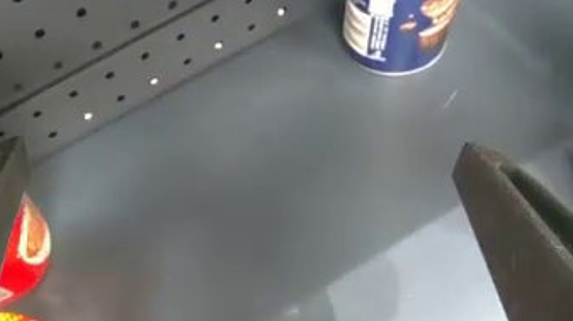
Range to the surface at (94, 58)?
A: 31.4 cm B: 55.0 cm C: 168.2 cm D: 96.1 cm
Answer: A
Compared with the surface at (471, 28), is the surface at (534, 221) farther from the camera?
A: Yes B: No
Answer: B
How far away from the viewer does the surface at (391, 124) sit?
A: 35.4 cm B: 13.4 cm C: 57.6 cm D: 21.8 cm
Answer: A
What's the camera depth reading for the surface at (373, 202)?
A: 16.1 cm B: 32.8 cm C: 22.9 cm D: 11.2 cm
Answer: B
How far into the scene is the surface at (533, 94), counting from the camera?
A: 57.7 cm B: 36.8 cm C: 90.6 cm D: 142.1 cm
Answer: B
